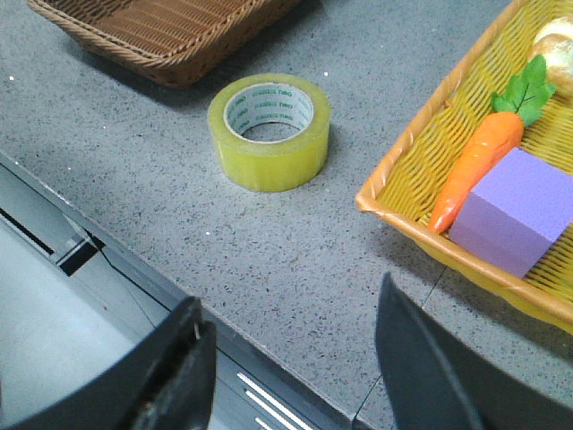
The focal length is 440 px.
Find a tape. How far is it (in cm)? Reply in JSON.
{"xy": [255, 100], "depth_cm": 43.5}
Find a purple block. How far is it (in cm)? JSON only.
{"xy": [516, 212], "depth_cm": 29.3}
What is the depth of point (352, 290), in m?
0.340
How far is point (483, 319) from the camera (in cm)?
32.2
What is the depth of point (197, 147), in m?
0.443
